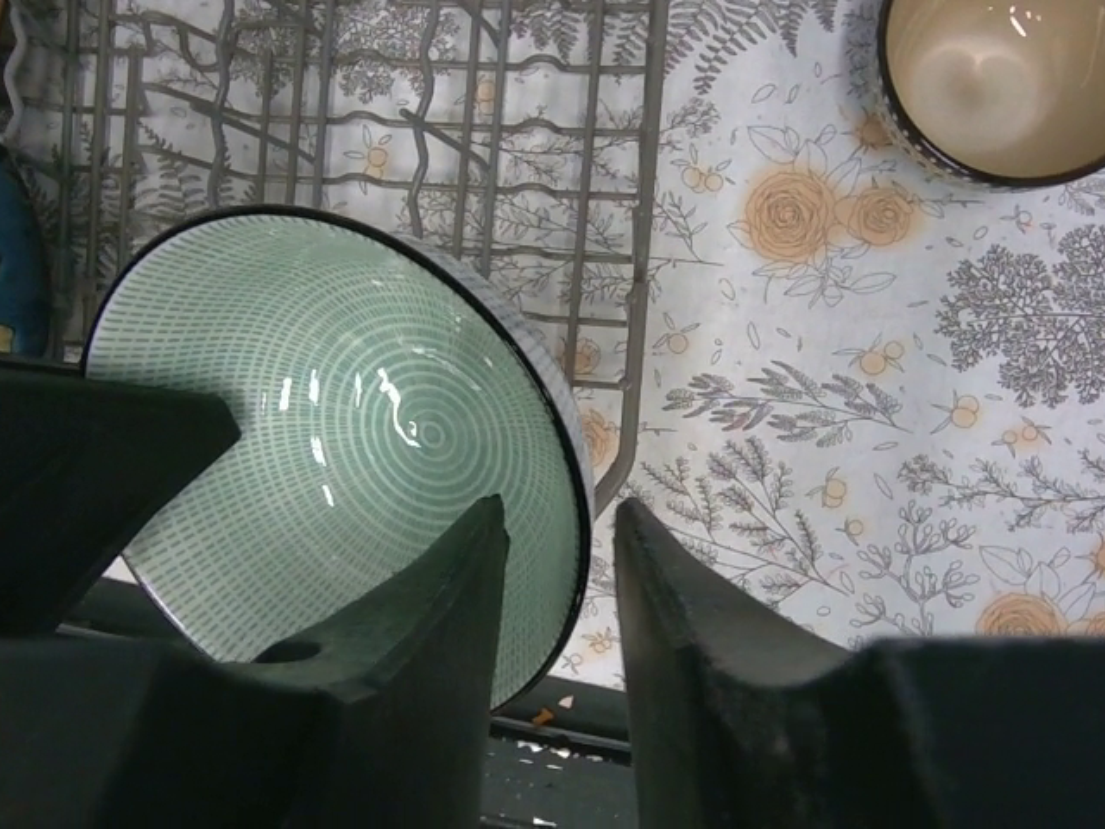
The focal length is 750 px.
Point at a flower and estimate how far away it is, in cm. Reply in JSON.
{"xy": [1019, 613], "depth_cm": 34.0}
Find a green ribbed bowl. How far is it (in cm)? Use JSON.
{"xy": [389, 380], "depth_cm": 17.5}
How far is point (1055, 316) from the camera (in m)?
0.334
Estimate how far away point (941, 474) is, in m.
0.341
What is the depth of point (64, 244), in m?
0.371
